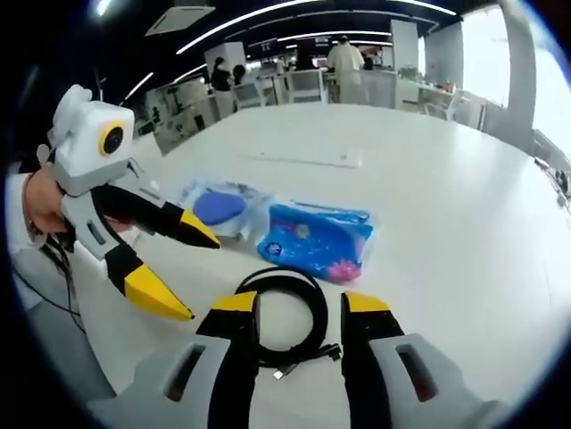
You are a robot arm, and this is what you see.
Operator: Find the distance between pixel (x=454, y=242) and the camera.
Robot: About 195 millimeters.
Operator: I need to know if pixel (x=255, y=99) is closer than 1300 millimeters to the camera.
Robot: nope
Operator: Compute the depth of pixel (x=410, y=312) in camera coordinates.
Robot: 149 millimeters, roughly.
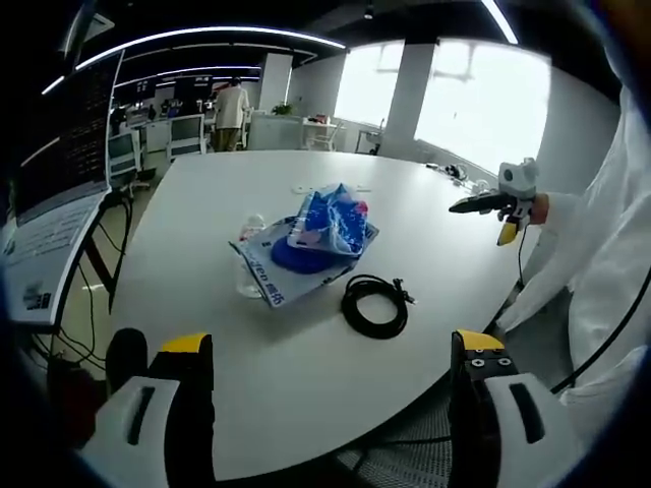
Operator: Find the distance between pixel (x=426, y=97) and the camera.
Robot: About 2321 millimeters.
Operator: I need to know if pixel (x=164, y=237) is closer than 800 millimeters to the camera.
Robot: yep
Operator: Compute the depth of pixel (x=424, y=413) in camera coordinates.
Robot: 180 millimeters, roughly.
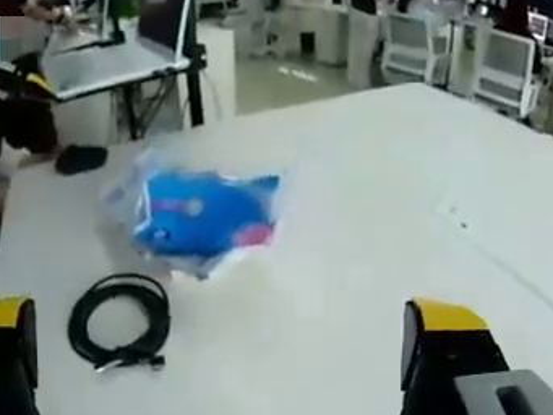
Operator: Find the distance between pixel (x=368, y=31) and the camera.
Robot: About 3109 millimeters.
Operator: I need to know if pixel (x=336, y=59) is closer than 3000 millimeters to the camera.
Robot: nope
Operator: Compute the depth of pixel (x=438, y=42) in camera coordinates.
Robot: 2780 millimeters, roughly.
